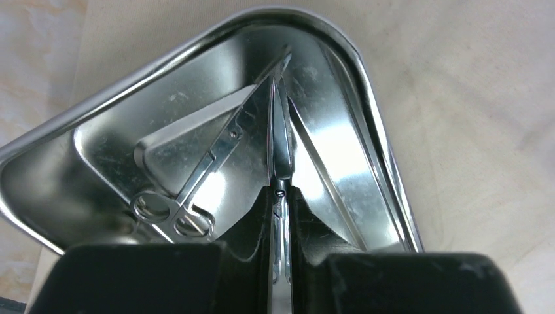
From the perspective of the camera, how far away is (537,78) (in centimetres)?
12.7

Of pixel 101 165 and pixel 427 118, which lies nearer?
pixel 427 118

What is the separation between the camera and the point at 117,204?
0.561ft

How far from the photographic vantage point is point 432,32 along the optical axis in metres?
0.12

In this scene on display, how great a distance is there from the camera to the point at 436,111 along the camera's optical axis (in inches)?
5.39

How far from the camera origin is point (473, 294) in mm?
30

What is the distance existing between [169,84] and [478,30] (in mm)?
136

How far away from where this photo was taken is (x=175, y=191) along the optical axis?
0.558 ft

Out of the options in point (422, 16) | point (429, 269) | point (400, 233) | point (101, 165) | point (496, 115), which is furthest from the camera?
point (400, 233)

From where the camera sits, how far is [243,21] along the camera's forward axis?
0.367 feet

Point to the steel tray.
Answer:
[163,57]

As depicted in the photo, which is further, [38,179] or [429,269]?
[38,179]

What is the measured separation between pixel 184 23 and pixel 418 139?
0.12m

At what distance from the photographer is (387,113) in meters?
0.14

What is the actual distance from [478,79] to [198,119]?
0.438 feet

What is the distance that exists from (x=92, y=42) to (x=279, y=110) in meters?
0.09

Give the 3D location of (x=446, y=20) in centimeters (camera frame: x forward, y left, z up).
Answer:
(11.5, -6.7, 5.6)

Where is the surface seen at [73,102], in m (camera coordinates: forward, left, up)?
(0.139, 0.103, 0.027)
